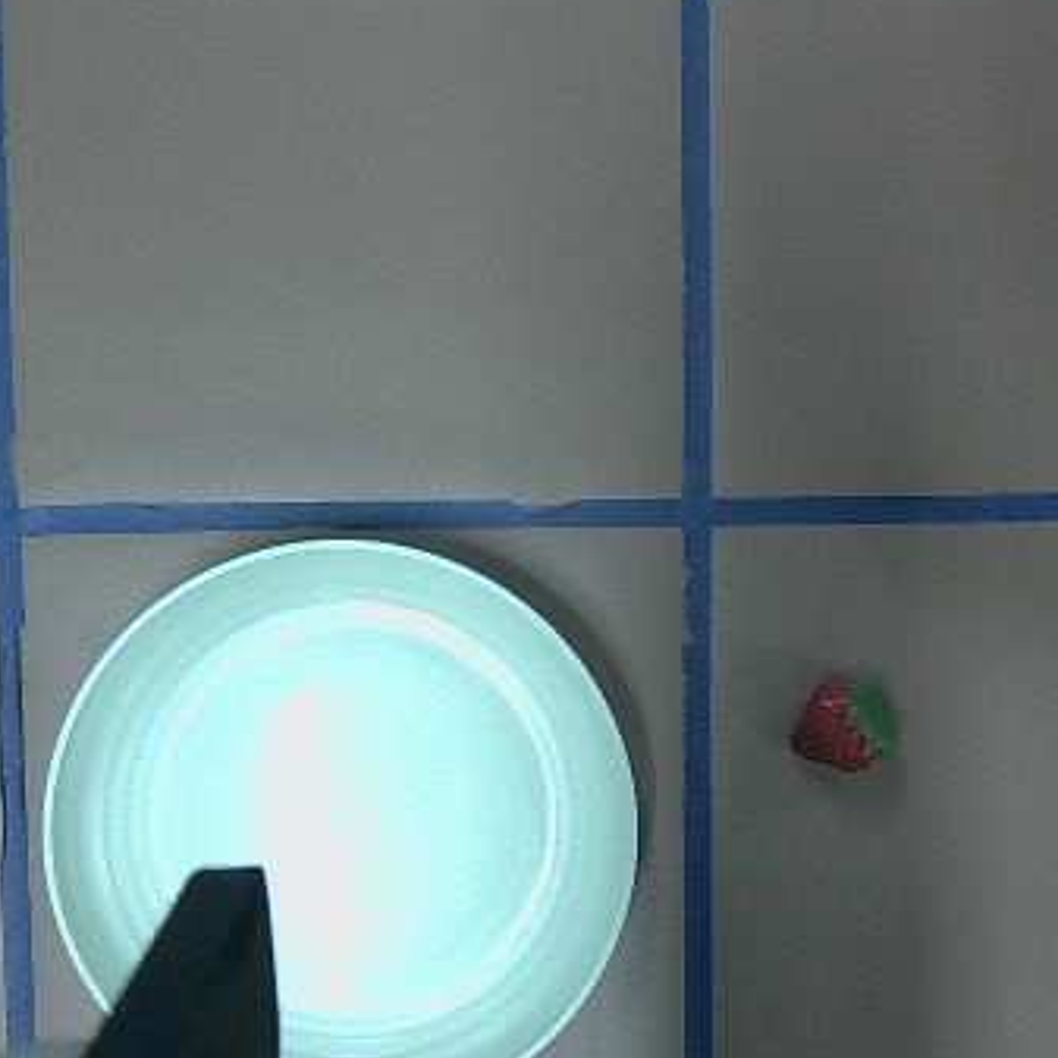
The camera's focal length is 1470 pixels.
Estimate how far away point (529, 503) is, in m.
0.508
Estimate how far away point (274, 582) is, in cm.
49.4
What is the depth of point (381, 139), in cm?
49.9
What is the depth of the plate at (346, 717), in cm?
49.5
